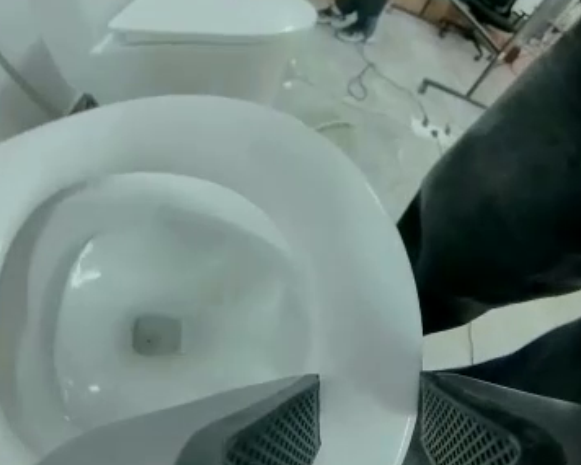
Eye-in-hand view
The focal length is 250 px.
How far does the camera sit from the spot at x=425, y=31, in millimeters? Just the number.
1600
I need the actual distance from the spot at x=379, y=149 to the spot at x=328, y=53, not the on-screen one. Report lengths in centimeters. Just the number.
75.0
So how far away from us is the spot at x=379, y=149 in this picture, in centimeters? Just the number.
92.8
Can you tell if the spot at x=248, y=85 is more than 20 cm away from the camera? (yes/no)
yes
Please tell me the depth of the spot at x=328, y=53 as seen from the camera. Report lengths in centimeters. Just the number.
122.9
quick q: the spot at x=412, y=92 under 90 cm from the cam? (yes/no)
no
